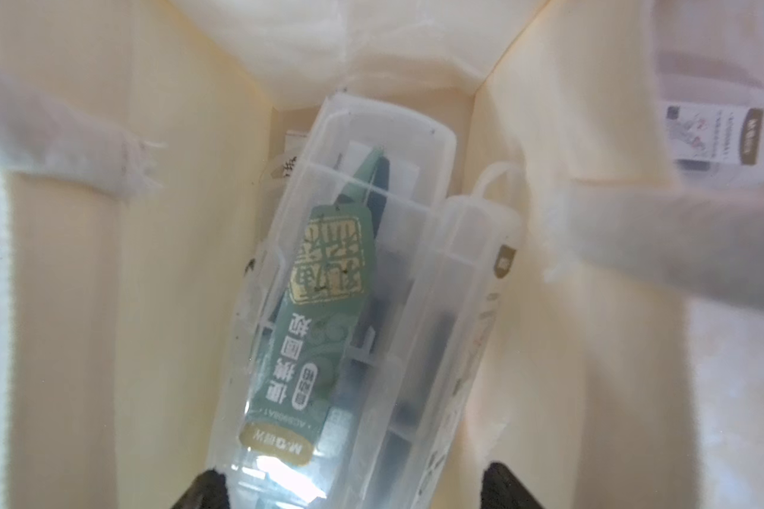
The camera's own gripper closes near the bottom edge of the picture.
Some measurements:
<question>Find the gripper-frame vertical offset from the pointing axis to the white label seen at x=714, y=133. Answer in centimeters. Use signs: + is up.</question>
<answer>5.6</answer>
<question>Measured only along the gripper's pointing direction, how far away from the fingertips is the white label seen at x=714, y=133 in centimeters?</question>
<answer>13.3</answer>
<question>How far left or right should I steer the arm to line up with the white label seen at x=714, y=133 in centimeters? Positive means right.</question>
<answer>16.8</answer>
